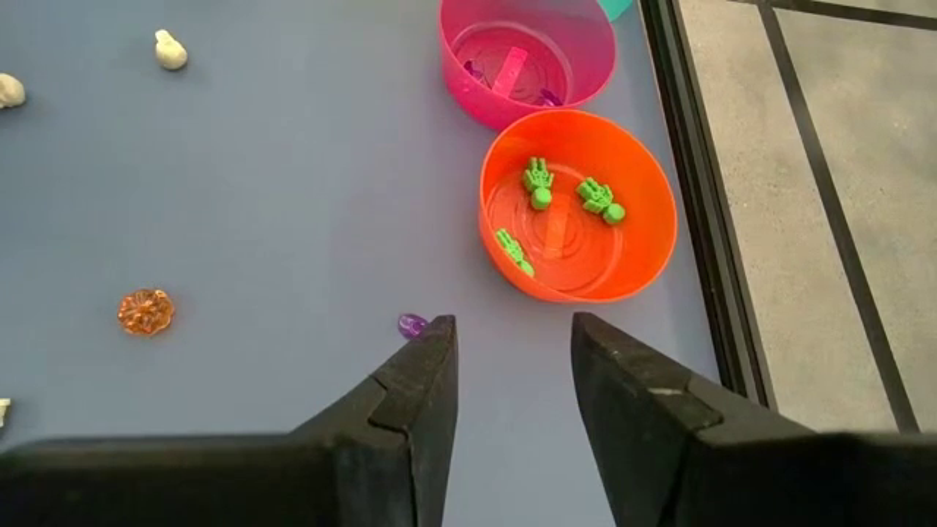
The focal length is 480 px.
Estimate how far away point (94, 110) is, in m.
0.268
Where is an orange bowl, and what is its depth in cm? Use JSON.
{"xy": [643, 251], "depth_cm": 28.8}
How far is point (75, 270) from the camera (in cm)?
24.0
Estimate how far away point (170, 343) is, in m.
0.239
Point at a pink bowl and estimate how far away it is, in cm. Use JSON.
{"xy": [483, 95], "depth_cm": 29.2}
